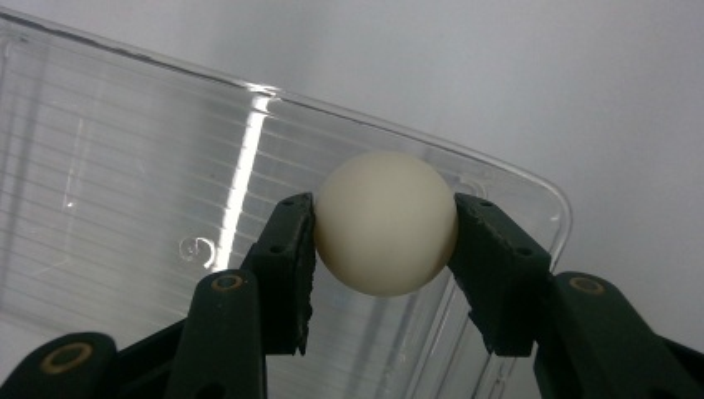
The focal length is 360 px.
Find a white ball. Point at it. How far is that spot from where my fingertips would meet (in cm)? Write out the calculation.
Where the fingertips would meet: pixel (382, 223), depth ≈ 11.4 cm
White ball: pixel (384, 203), depth ≈ 7.9 cm
Forward = object depth - fingertip depth = 7.9 - 11.4 = -3.5 cm
Right of the fingertips ≈ -0.3 cm
Down from the fingertips ≈ -0.7 cm
Distance = sqrt(forward^2 + right^2 + down^2) = sqrt((-3.5)^2 + (-0.3)^2 + (-0.7)^2) = 3.6 cm
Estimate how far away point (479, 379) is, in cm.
18.5
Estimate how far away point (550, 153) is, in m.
0.167
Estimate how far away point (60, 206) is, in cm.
19.5
